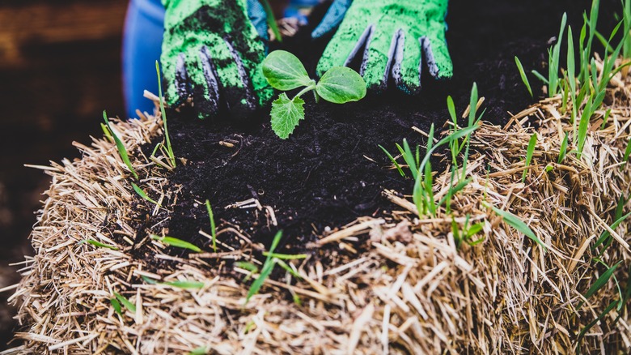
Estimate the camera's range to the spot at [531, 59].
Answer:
20.6 in
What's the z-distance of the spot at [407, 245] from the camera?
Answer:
14.2 in
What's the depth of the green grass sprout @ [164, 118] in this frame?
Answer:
17.0 in
